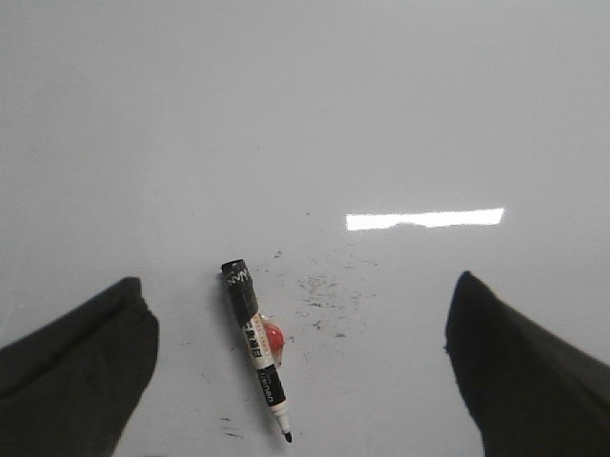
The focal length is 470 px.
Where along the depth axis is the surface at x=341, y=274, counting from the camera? 38.4cm
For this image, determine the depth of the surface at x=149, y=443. 37.3cm
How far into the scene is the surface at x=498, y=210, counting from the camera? 38.9cm
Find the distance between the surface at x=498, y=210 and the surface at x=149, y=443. 33.8cm
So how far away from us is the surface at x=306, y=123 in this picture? 39.5cm
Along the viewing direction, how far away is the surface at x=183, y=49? 39.9cm
